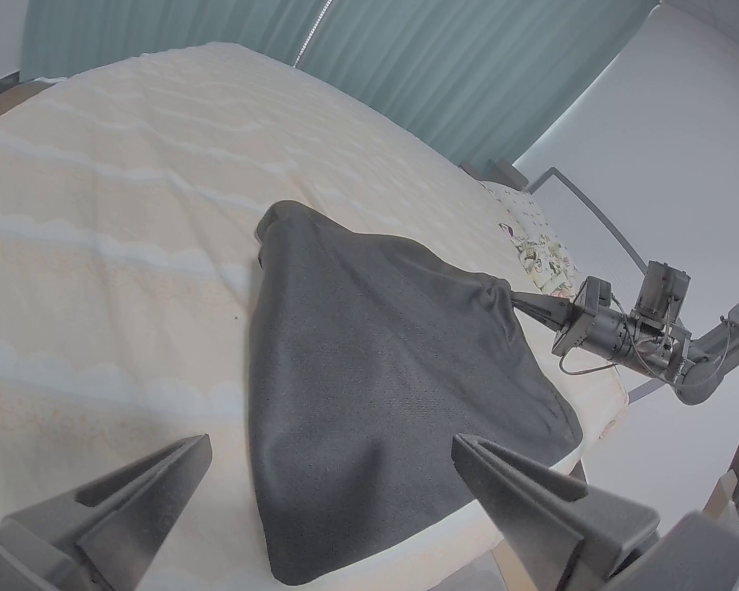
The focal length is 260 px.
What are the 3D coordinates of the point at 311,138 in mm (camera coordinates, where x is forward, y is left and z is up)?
(354, 80, 235)

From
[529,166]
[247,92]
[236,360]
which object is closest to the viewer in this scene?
[236,360]

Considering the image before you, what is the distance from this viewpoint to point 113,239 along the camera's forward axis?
10.2 centimetres

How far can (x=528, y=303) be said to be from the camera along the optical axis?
290mm

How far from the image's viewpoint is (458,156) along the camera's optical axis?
182.8cm

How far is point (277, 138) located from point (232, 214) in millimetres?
187

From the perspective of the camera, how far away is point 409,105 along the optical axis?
4.710ft

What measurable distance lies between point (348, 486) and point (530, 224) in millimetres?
1584

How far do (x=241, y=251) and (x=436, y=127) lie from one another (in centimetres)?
188.8

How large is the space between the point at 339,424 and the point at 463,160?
219.9 centimetres

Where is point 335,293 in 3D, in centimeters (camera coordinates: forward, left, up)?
(14.0, 1.8, 0.1)

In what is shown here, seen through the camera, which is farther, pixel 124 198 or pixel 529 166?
pixel 529 166

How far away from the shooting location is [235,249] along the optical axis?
152mm

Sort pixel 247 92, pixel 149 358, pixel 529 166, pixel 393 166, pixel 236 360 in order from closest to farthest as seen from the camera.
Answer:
pixel 149 358 → pixel 236 360 → pixel 247 92 → pixel 393 166 → pixel 529 166

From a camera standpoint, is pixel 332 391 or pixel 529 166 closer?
pixel 332 391

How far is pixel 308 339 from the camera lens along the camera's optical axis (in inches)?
4.68

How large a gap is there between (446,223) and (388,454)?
0.42 metres

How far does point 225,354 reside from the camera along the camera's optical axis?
110 millimetres

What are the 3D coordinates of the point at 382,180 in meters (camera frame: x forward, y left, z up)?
(0.400, -0.023, 0.179)

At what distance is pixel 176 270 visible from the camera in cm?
11.8

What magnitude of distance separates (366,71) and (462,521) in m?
1.76

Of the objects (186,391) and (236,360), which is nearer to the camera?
(186,391)

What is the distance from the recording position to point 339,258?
15.6cm
